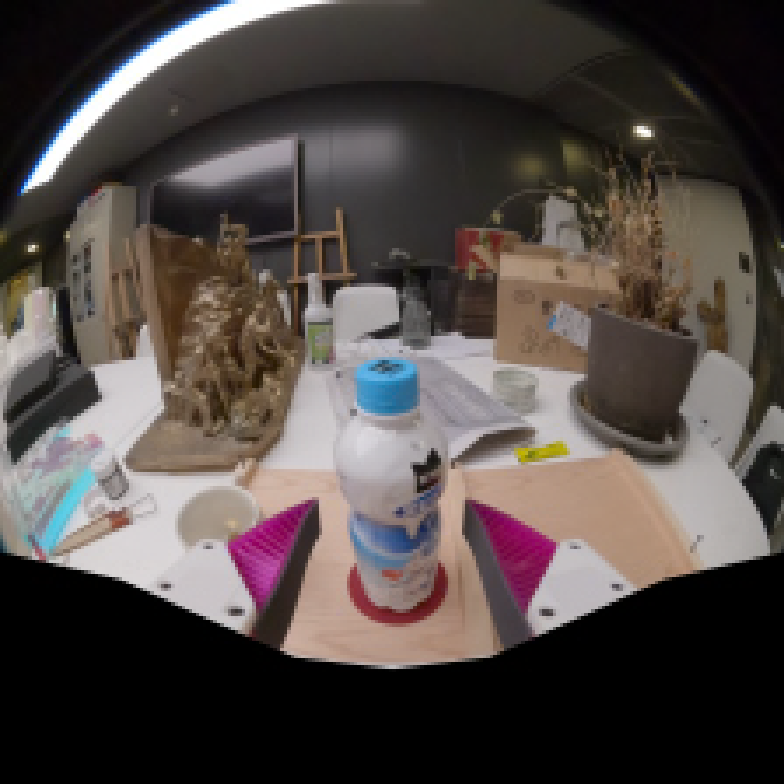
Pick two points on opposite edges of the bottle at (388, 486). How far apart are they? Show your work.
Actual size: about 5.1 cm
Opposite edges: (341, 486), (442, 486)
Size in the image = 442 - 341 = 101 px
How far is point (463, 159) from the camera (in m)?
1.85
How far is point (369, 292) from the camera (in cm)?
167.8
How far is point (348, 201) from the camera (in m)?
1.99
